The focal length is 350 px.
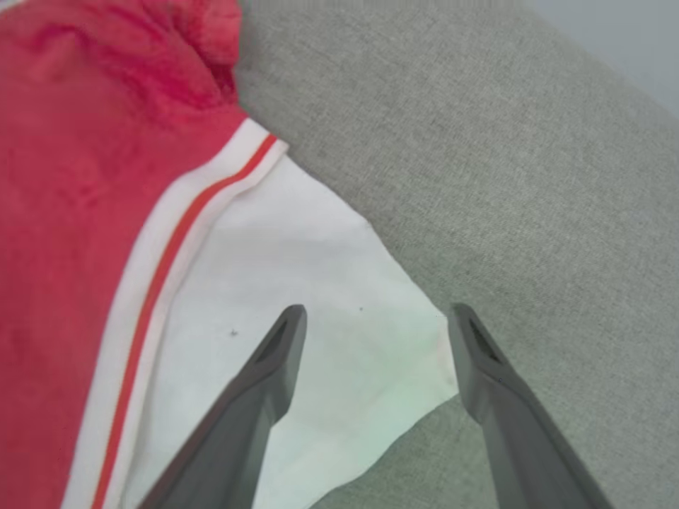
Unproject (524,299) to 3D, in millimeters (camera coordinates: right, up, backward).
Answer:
(103, -25, -187)

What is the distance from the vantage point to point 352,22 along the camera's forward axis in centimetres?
20.1

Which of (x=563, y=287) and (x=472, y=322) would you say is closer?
(x=472, y=322)

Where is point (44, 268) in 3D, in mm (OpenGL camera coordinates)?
(-120, -6, -150)

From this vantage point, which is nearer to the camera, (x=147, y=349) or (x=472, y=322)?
(x=472, y=322)

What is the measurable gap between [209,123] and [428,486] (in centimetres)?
20.1

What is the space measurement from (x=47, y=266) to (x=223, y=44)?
0.416 feet

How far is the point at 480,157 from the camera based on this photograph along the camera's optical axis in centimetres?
19.7

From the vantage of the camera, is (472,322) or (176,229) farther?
(176,229)

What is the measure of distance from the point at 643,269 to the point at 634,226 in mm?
28

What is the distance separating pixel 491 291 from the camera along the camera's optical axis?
0.18 metres

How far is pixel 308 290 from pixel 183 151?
8.3 cm

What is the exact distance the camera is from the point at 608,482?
183 mm

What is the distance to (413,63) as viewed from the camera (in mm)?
202

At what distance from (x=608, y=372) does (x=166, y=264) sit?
0.793ft

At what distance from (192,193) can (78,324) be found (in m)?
0.07

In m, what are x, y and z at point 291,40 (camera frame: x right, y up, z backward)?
(-0.026, 0.116, -0.192)

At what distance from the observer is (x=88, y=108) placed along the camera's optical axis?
153 millimetres

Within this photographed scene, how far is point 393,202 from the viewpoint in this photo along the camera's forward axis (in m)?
0.18

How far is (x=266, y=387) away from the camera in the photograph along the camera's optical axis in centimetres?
8.3

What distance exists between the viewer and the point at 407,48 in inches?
8.03
